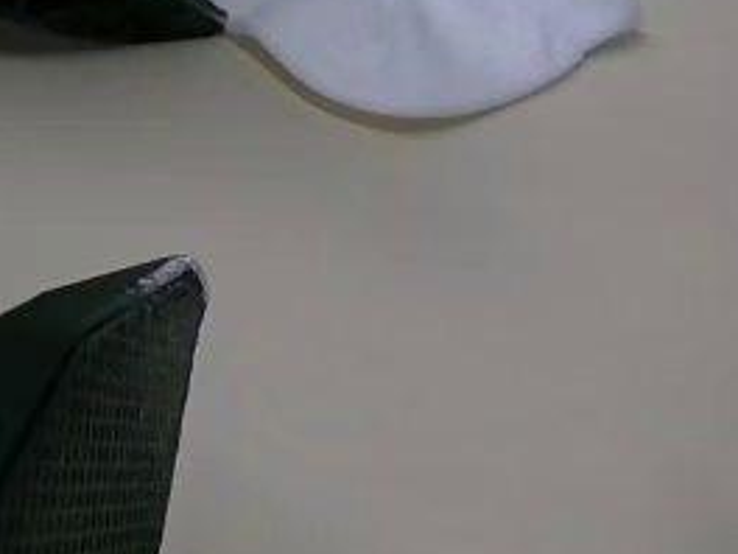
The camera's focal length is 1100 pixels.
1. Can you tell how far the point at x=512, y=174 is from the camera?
21.2 cm
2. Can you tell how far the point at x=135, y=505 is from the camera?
8.9 cm
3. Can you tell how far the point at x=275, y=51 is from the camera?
22.3 cm
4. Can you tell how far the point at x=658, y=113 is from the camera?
22.9 cm
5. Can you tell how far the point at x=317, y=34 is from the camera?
22.9 cm
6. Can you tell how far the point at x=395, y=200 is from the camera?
20.4 cm
